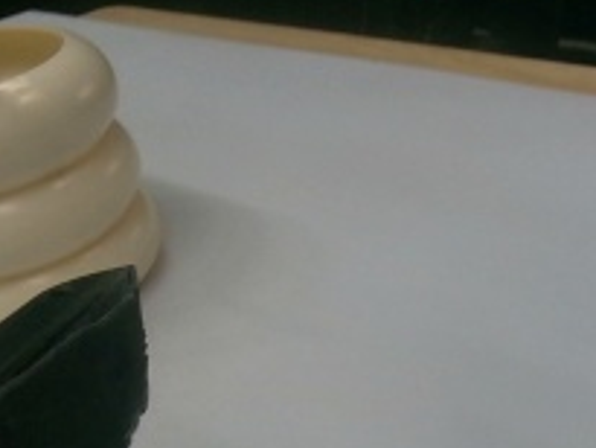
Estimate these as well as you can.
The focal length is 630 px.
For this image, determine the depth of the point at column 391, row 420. 20.4 cm
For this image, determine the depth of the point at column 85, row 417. 7.3 cm
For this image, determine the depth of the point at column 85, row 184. 23.7 cm
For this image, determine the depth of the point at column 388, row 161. 34.7 cm
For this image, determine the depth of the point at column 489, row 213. 29.5 cm
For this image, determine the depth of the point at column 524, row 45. 185.1 cm
